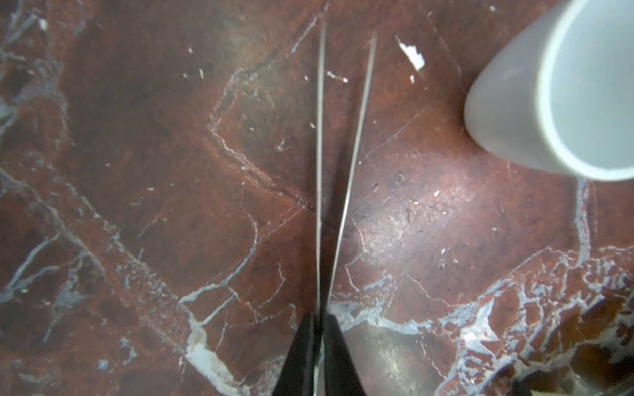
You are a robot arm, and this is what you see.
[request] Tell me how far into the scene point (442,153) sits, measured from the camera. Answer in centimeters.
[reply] Close to 9 centimeters.
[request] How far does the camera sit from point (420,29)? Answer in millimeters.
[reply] Roughly 83 millimeters from the viewpoint.
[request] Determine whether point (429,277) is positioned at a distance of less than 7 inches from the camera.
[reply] Yes.
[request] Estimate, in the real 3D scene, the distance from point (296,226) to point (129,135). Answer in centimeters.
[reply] ~7 centimeters
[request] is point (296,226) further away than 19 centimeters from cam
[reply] No.
